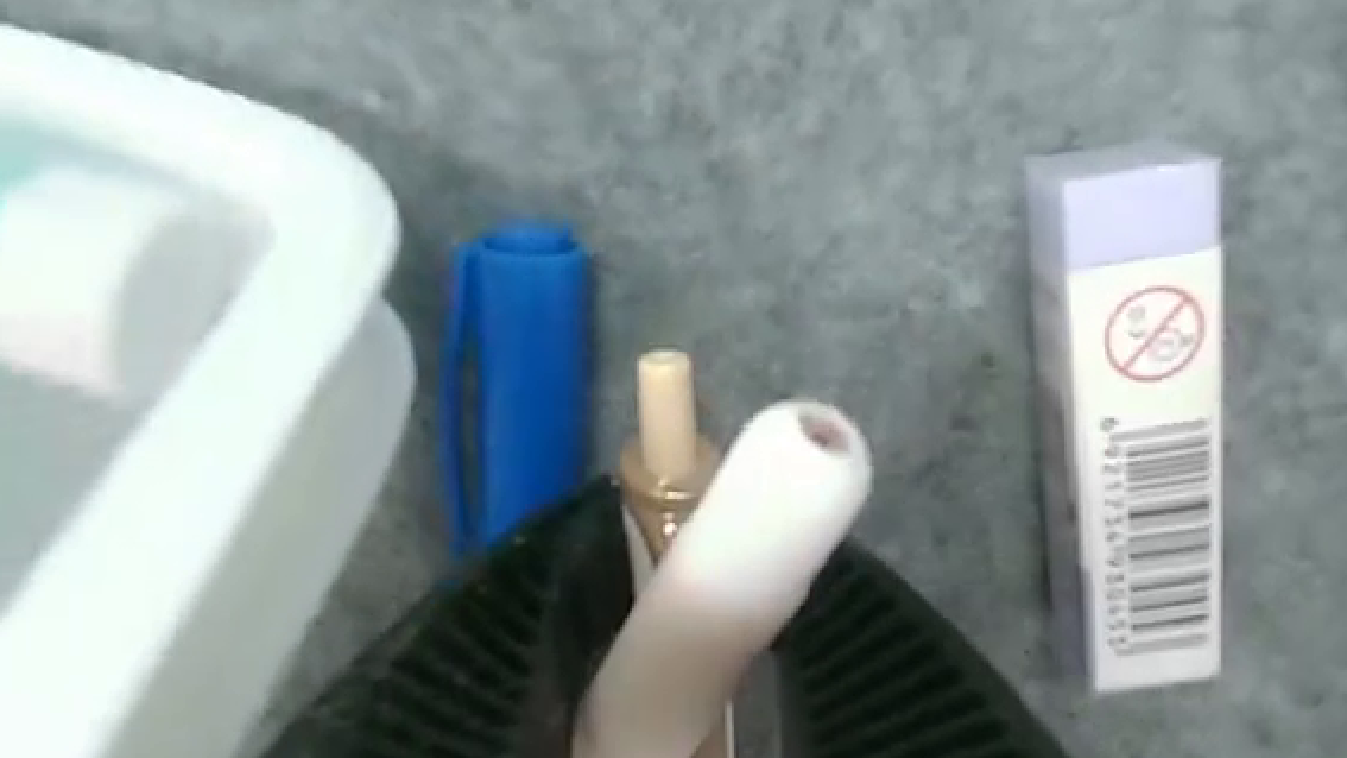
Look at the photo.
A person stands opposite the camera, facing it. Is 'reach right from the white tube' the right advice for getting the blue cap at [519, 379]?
yes
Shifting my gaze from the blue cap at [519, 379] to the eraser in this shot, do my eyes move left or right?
right
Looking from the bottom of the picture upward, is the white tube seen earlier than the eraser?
yes
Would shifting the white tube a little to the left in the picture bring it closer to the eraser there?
no
